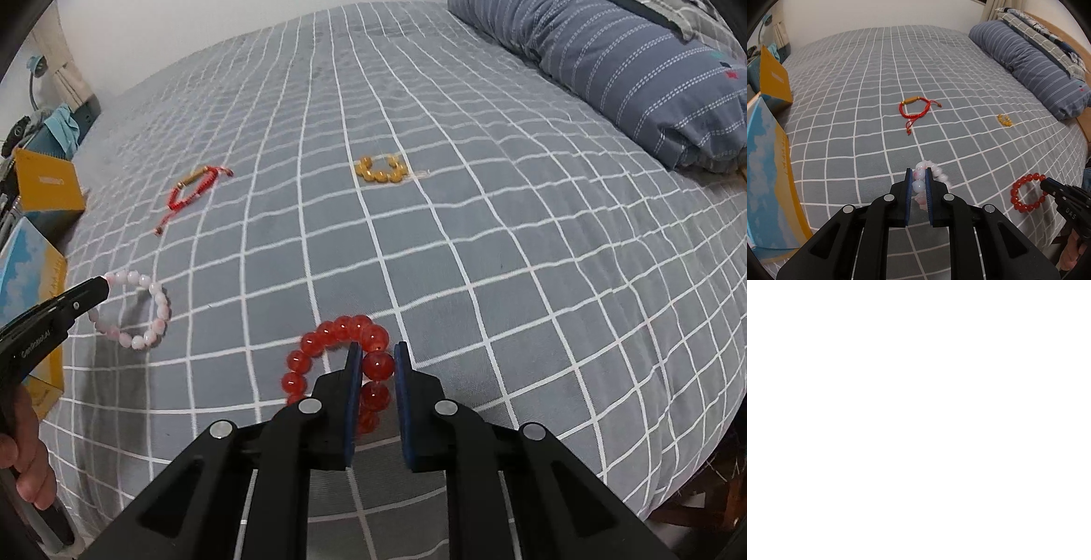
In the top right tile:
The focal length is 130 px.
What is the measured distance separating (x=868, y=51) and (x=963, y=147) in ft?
1.903

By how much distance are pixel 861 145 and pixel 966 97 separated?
255 millimetres

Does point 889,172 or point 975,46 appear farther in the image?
point 975,46

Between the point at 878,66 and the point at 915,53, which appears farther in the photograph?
the point at 915,53

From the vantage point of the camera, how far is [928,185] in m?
0.093

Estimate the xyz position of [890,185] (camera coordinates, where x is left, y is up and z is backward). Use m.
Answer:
(0.036, -0.056, -0.162)

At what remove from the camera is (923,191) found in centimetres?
11.4

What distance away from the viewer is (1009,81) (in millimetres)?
446

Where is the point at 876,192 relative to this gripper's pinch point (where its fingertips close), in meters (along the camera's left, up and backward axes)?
(0.053, -0.030, -0.024)

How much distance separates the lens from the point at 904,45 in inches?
20.92

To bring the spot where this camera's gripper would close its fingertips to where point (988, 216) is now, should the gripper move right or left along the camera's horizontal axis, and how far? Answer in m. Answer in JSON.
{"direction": "right", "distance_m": 0.037}

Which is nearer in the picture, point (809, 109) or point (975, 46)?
point (809, 109)

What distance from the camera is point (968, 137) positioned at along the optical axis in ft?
0.719

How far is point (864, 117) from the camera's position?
226 mm

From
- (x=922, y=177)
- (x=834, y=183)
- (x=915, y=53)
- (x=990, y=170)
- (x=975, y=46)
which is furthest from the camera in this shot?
(x=975, y=46)

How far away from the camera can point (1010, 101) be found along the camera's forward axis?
1.060 feet

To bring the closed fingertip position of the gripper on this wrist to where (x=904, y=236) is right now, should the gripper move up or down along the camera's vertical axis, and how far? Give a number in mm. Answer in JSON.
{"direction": "down", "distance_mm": 79}

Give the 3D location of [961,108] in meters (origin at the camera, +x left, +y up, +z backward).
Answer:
(-0.094, 0.072, -0.268)

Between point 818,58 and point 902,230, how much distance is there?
814 millimetres

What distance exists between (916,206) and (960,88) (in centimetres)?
30.1

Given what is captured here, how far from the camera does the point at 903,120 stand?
0.227 metres

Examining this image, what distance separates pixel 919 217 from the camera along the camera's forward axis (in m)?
0.144

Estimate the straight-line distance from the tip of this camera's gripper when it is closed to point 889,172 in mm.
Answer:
56

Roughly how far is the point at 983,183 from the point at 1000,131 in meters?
0.131

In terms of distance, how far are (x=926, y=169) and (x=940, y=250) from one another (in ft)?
0.360

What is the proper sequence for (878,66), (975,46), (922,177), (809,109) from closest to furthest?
(922,177) → (809,109) → (878,66) → (975,46)

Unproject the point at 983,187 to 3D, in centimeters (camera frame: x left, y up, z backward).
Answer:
(-9.7, -6.8, -16.9)
